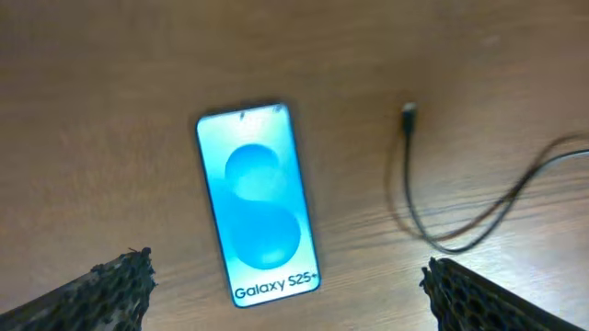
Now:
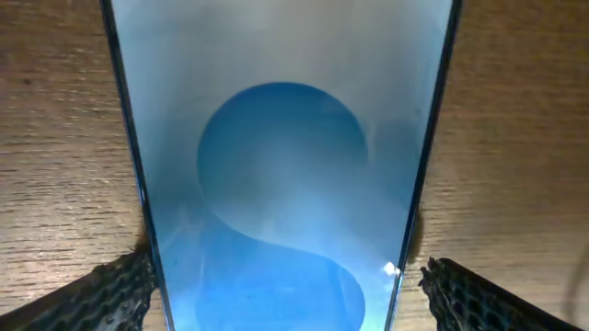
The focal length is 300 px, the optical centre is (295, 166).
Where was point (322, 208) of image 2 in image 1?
[272, 187]
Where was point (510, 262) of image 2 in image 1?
[355, 200]
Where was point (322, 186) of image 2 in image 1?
[270, 179]
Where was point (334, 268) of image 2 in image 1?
[283, 212]
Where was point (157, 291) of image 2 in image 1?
[217, 239]
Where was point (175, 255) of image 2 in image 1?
[223, 218]
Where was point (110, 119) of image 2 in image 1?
[199, 171]
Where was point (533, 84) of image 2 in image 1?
[328, 133]
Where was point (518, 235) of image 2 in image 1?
[352, 187]
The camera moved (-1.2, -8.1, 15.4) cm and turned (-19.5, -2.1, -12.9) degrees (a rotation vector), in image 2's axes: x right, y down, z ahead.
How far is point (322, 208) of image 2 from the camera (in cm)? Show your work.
Same point in image 1: (272, 187)
Lens distortion: small
Corrected for the turn = (272, 187) rotated by (19.5, 2.1, 12.9) degrees = (290, 79)
Parallax in y = 79 - 208 = -129 px
Pixels from centre = 79 - 166 = -87 px
Depth = (focal length * move down - pixels from centre * move ahead) / parallax = (300 * (-8.1) - (-87) * 15.4) / (-129) = (-2430 - (-1339.8)) / (-129) = -1090.2 / (-129) = 8.5 cm
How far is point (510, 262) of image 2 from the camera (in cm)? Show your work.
Same point in image 1: (355, 200)
Lens distortion: small
Corrected for the turn = (355, 200) rotated by (19.5, 2.1, 12.9) degrees = (370, 112)
Parallax in y = 112 - 262 = -150 px
Pixels from centre = 112 - 166 = -54 px
Depth = (focal length * move down - pixels from centre * move ahead) / parallax = (300 * (-8.1) - (-54) * 15.4) / (-150) = (-2430 - (-831.6)) / (-150) = -1598.4 / (-150) = 10.7 cm
